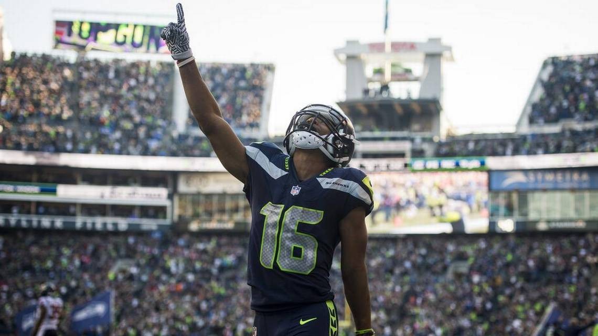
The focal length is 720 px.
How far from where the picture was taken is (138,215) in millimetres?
42875

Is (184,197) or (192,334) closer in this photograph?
(192,334)

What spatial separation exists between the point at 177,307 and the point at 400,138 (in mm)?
17441

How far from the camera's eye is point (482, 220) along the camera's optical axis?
3794cm

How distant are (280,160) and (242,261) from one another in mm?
34113

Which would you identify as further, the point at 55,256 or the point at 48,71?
the point at 48,71

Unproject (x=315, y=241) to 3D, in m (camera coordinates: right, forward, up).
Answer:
(0.09, 3.79, -0.38)

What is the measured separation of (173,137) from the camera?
147 feet

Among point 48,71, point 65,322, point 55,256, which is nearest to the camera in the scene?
point 65,322

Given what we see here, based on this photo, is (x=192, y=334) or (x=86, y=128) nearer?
(x=192, y=334)

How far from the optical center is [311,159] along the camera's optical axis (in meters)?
4.01

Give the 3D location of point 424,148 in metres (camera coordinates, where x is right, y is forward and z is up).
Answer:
(7.19, 41.47, 1.11)

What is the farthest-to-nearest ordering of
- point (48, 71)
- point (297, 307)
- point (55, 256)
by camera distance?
point (48, 71) > point (55, 256) > point (297, 307)

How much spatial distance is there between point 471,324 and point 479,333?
1.24 metres

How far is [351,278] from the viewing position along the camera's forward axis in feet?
12.8

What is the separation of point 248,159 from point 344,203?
62 cm

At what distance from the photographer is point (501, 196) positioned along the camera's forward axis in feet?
126

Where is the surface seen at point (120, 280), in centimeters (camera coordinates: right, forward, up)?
(-878, 3569, -556)

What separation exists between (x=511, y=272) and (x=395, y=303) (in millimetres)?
6111

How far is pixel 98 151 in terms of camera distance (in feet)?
137

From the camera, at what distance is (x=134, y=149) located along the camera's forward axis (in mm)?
42375

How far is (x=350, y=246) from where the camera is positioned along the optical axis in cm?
387

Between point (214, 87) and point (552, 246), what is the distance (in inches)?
932
